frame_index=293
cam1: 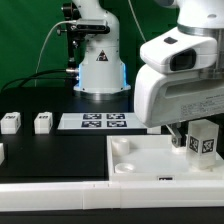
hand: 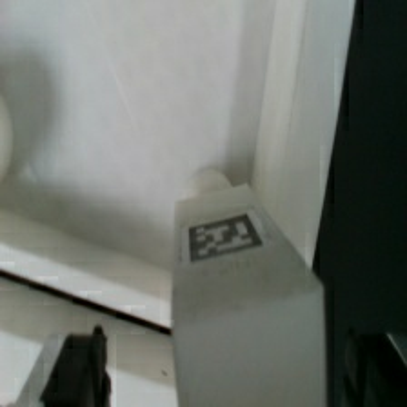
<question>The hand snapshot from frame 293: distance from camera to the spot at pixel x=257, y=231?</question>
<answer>About 8.5 cm.</answer>
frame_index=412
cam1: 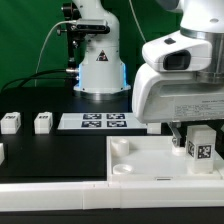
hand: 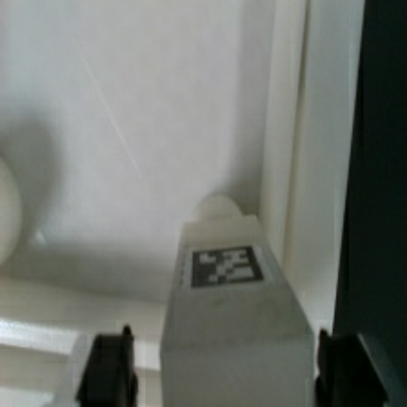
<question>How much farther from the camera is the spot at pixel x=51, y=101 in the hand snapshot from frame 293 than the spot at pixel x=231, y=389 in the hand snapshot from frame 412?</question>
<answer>7.0 cm.</answer>
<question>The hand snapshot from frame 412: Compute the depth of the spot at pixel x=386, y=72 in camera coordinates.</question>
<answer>About 13.6 cm.</answer>
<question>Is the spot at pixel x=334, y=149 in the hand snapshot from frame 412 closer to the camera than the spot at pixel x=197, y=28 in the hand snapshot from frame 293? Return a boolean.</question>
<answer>True</answer>
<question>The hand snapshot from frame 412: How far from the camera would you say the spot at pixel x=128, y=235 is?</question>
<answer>About 13.6 cm.</answer>
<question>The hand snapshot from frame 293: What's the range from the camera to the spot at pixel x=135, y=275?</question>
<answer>About 13.1 cm.</answer>
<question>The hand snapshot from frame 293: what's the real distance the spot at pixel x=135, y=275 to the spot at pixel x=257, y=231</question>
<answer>About 6.8 cm.</answer>
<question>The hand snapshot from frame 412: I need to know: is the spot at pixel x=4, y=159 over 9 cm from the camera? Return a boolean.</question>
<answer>True</answer>
